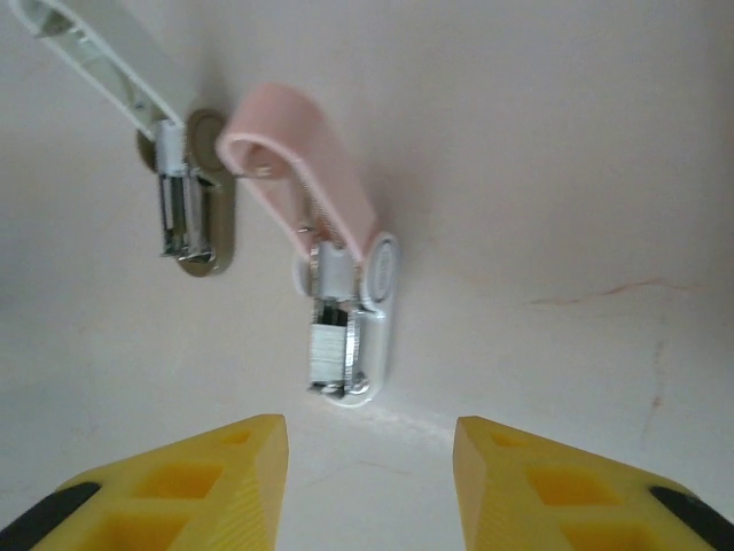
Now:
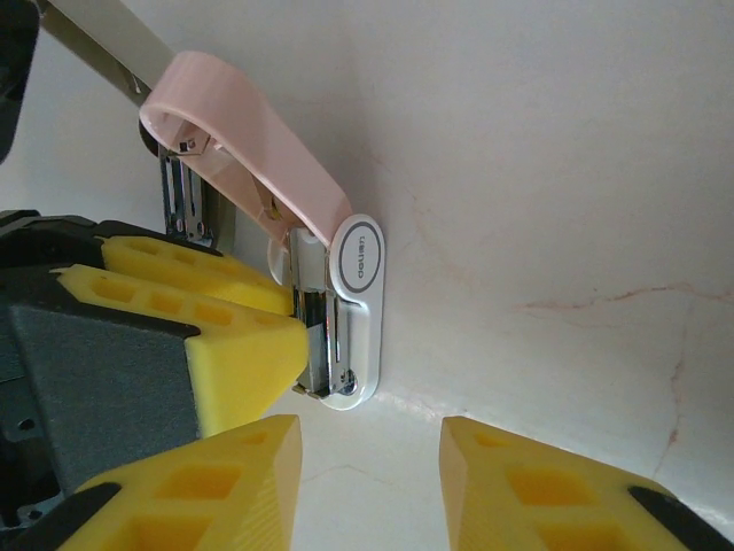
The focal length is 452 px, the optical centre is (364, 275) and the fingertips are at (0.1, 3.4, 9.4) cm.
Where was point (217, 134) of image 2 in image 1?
[299, 163]
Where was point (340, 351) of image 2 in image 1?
[355, 355]
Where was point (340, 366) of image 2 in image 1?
[353, 368]
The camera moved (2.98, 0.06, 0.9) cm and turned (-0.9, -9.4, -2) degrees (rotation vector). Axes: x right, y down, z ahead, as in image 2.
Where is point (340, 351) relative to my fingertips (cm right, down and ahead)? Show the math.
Match in image 1: (355, 355)
Lens distortion: small
Without the rotation = (355, 355) rotated by (0.9, 9.4, 2) degrees = (427, 349)
Shift in x = 427 - 340 = 87 px
Pixels from centre = 427 - 364 = 63 px
Depth = (focal length * move right - pixels from centre * move ahead) / shift = (452 * 2.98 - 63 * 0.9) / 87 = (1346.96 - 56.7) / 87 = 1290.26 / 87 = 14.8 cm
Right of the camera = (x - centre x) * depth / focal length = (340 - 364) * 14.8 / 452 = -0.8 cm
Down from the camera = (y - centre y) * depth / focal length = (351 - 275) * 14.8 / 452 = 2.5 cm
From the fingertips = (right, down, depth) - fingertips = (-0.8, 2.5, 14.8) - (0.1, 3.4, 9.4) = (-0.9, -0.9, 5.4) cm
Would the fingertips close on that exact spot? no
